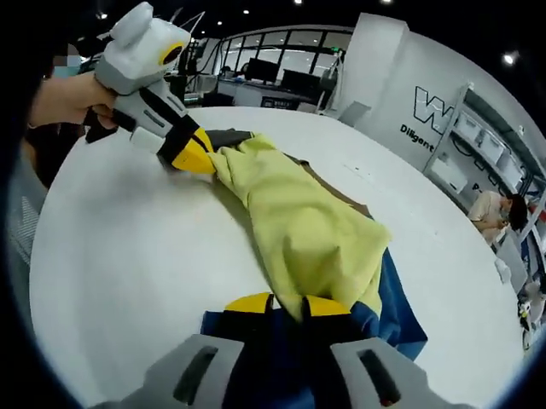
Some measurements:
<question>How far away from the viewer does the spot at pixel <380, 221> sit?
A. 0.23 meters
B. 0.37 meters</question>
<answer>A</answer>
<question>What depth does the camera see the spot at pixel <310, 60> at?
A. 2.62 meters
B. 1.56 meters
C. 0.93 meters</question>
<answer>A</answer>
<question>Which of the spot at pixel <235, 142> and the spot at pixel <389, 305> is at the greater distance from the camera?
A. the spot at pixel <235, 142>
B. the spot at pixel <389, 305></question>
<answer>A</answer>
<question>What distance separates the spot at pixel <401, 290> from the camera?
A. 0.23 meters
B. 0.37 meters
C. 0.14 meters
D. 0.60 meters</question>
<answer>C</answer>
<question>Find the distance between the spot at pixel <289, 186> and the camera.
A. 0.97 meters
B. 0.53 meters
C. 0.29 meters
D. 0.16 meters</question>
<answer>D</answer>
